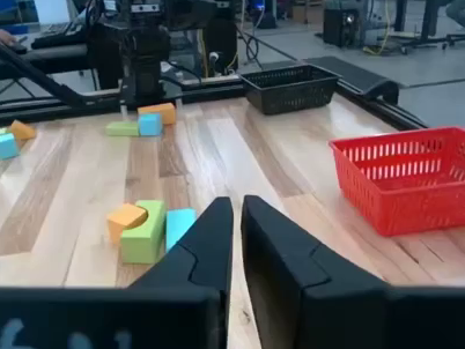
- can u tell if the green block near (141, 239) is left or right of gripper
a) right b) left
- b) left
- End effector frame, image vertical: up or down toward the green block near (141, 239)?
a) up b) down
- b) down
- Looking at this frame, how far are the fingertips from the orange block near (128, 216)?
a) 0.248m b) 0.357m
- a) 0.248m
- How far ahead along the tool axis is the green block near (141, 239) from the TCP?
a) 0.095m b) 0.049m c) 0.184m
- c) 0.184m
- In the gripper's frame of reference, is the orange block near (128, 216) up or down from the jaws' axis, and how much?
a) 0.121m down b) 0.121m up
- a) 0.121m down
